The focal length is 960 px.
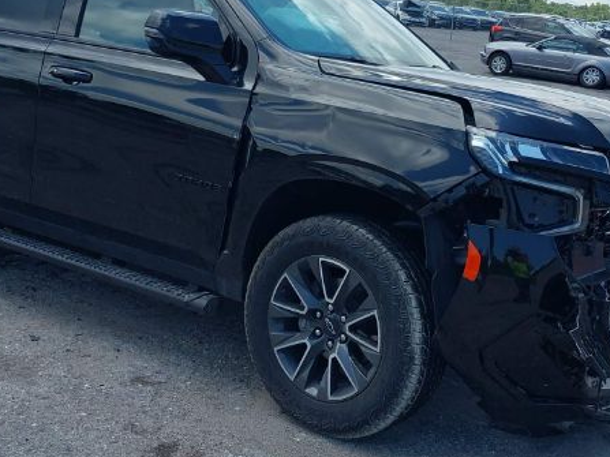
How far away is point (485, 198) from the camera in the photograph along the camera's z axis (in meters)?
3.43

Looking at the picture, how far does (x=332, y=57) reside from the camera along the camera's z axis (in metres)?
4.29

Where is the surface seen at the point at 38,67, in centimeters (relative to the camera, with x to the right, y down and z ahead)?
(-131, -80, 472)

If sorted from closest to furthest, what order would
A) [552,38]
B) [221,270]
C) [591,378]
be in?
[591,378]
[221,270]
[552,38]

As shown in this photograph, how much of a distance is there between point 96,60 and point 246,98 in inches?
36.3

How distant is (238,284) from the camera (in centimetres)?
415

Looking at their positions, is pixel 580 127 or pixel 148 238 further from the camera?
pixel 148 238

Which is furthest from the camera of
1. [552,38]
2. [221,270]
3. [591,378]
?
[552,38]

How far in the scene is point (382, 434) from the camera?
3.86m

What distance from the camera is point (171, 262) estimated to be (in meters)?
4.35

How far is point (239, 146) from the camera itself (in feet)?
13.2

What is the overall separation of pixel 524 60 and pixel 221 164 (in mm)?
25857

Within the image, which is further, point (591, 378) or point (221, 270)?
point (221, 270)

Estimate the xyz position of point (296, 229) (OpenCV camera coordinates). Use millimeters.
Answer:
(-32, 4, 3853)

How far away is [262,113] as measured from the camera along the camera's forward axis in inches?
157

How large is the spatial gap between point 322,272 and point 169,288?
85 cm

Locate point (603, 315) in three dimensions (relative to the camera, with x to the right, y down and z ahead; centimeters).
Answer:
(111, 32, 357)

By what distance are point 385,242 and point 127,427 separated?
4.22 feet

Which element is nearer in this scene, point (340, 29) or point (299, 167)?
point (299, 167)

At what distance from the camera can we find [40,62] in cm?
473

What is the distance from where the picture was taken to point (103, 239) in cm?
458

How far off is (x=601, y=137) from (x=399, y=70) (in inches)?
42.0

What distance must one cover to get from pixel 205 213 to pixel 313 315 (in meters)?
0.70
